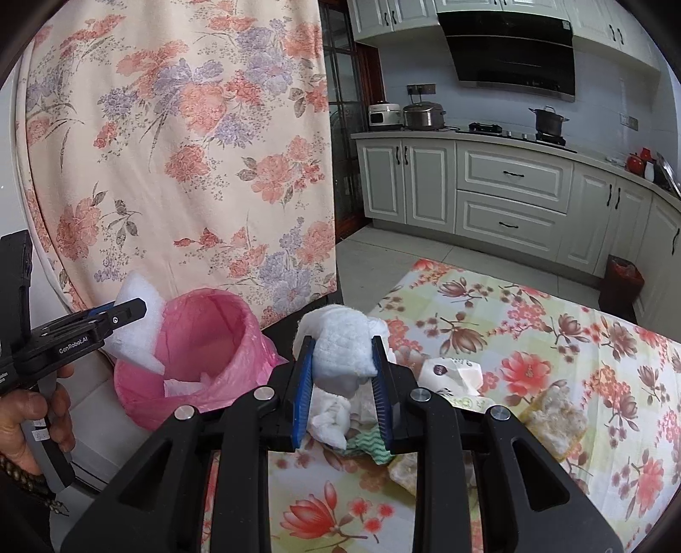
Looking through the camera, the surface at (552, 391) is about 162 mm away.
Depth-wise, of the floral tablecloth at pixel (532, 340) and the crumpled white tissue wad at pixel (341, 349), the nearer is the crumpled white tissue wad.
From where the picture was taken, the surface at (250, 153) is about 484 mm away.
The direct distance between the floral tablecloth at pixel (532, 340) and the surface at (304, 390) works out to 363 mm.
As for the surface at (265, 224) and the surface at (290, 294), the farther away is the surface at (290, 294).
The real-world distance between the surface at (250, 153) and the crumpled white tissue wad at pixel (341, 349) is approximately 514 mm.
